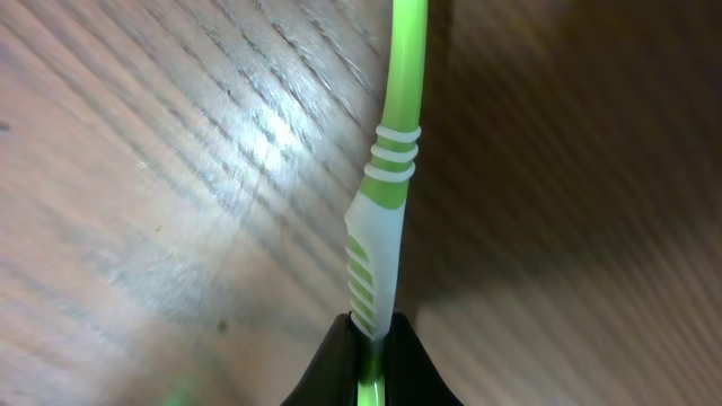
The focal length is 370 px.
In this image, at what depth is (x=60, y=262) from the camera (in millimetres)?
115

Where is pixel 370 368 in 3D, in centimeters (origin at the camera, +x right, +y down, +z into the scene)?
(0.2, 3.6, 7.9)

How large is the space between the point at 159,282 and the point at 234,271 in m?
0.03

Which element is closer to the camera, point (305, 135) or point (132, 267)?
point (305, 135)

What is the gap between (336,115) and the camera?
0.08 meters

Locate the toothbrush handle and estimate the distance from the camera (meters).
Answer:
(388,226), 0.078 meters

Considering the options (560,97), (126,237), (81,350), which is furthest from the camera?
(81,350)

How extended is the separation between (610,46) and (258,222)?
0.282 ft

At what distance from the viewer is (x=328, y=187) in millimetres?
89

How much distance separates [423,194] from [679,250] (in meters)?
0.06

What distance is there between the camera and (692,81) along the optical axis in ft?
0.22

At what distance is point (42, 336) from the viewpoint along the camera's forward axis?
13.6 cm

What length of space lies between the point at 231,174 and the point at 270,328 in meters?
0.05

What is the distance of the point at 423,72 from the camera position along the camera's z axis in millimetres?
73

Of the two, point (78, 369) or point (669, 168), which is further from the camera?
point (78, 369)

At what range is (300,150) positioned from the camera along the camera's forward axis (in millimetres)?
85

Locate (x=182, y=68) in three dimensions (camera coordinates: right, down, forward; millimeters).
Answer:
(-39, -30, 79)

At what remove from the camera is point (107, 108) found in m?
0.09
